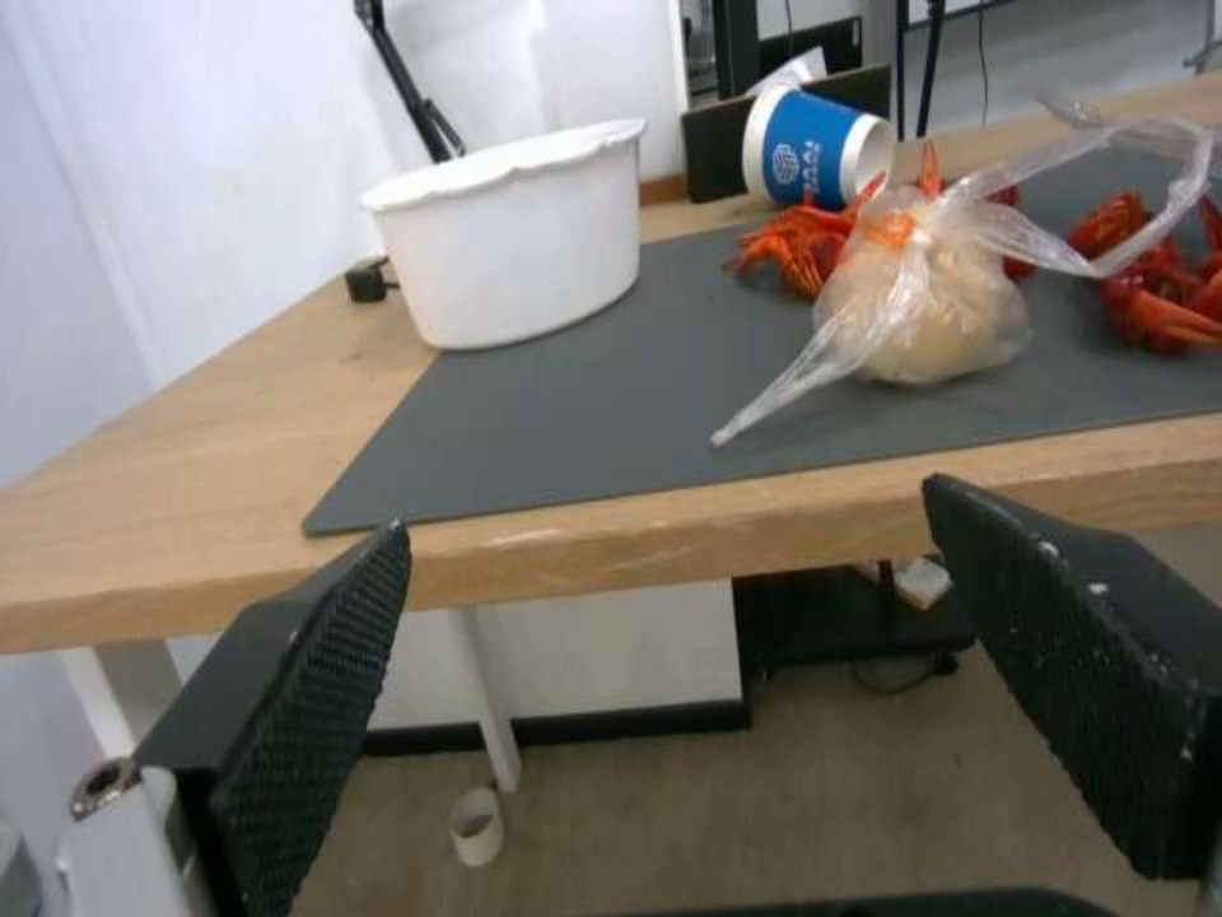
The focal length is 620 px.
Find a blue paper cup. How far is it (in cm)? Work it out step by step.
Position in the image: (815, 145)
Edge pixels: (743, 133), (890, 172)
Size in pixels = √((890 - 743)² + (172 - 133)²) = 152 px
Real size ≈ 13.3 cm
Distance from the camera = focal length × real size / size in pixels = 620 × 13.3 / 152 = 54.2 cm
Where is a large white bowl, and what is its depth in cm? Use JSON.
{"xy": [516, 234], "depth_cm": 41.2}
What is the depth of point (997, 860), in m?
0.905
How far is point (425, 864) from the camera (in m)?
1.086
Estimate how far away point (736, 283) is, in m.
0.453
